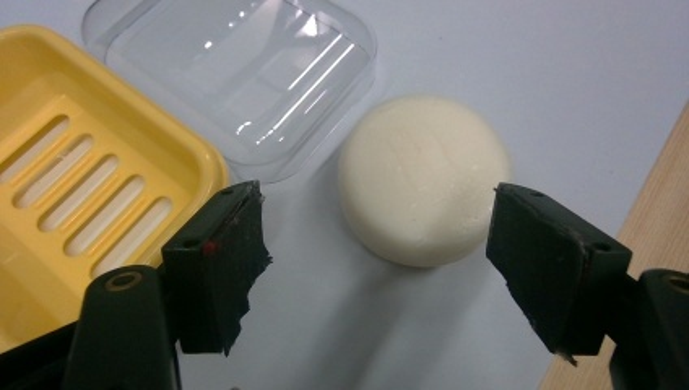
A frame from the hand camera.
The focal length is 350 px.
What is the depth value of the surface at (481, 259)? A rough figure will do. 6 inches
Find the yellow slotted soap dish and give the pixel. (77, 187)
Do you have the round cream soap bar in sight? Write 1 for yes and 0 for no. 1
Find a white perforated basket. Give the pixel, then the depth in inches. This photo doesn't show any white perforated basket.
